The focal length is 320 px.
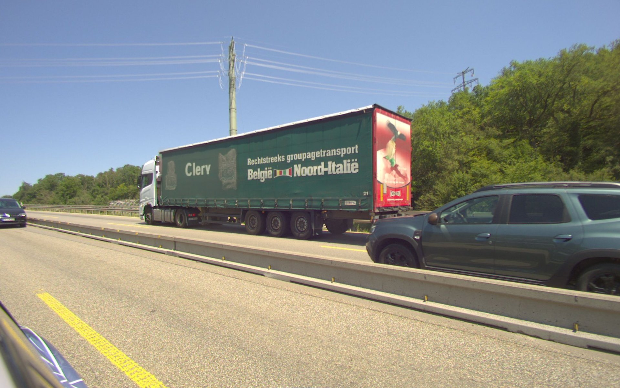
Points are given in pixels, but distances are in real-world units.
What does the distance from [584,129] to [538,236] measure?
56967 millimetres

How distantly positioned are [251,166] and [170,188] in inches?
263

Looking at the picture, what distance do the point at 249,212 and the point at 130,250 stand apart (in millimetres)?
5071

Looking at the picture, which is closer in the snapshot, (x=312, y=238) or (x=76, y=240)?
(x=312, y=238)

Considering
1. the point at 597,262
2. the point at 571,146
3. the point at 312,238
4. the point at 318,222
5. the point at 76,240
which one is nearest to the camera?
the point at 597,262

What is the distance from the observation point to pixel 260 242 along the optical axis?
11032mm

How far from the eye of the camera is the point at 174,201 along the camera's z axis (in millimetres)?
16845

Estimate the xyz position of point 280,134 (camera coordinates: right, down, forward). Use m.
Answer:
(-0.91, -2.10, 11.84)

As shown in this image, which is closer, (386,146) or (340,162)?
(386,146)

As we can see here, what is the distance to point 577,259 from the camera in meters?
3.91

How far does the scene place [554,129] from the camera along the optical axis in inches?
1831

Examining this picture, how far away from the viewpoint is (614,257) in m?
3.71

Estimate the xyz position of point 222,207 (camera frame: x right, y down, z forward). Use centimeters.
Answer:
(-369, 63, 1430)

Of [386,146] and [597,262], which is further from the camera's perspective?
[386,146]

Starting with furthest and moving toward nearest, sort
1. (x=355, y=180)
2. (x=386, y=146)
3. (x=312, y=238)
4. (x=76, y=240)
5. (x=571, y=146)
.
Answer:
(x=571, y=146), (x=76, y=240), (x=312, y=238), (x=355, y=180), (x=386, y=146)

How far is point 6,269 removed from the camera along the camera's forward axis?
284 inches

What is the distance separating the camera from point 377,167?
9.18m

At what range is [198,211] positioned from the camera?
15680 millimetres

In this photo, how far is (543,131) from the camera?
178 ft

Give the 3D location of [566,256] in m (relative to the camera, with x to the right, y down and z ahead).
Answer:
(3.24, 0.77, 3.99)

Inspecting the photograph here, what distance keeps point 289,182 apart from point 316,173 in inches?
49.9

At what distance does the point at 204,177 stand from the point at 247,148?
3.27m

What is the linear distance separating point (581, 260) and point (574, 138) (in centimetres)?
5623
